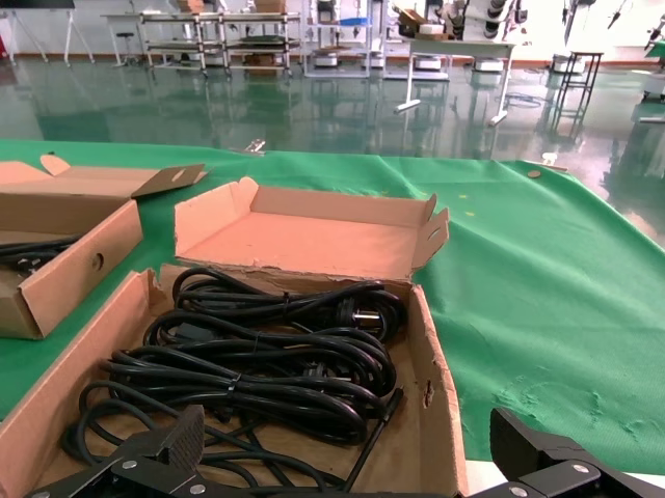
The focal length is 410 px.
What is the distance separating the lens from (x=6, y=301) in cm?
31.7

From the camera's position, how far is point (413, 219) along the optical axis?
0.492 metres

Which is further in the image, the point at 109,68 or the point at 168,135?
the point at 109,68

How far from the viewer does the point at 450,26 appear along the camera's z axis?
2.764 m

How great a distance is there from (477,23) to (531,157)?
0.909 m

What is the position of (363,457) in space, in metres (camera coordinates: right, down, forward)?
(0.018, 0.127, 0.250)

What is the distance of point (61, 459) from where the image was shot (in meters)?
0.254

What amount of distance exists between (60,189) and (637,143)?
3.339 m

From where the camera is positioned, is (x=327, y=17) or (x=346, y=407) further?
(x=327, y=17)

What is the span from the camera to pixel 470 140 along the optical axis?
109.15 inches

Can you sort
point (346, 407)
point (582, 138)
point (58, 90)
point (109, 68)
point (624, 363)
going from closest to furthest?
point (346, 407)
point (624, 363)
point (582, 138)
point (58, 90)
point (109, 68)

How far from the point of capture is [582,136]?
2.839 metres

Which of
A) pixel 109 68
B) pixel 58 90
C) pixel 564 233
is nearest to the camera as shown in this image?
pixel 564 233

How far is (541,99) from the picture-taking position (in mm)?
3553

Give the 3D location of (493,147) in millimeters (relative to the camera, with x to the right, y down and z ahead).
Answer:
(1044, -681, 2673)

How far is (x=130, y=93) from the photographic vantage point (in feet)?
13.108

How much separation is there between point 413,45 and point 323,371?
9.700 ft

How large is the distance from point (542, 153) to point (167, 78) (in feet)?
13.047

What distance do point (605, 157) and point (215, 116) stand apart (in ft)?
9.486

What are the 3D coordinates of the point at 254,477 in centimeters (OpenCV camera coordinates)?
(-4.8, 13.6, 24.1)

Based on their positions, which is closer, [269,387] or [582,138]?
[269,387]

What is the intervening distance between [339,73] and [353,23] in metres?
0.506

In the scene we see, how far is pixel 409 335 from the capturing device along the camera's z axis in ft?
1.066
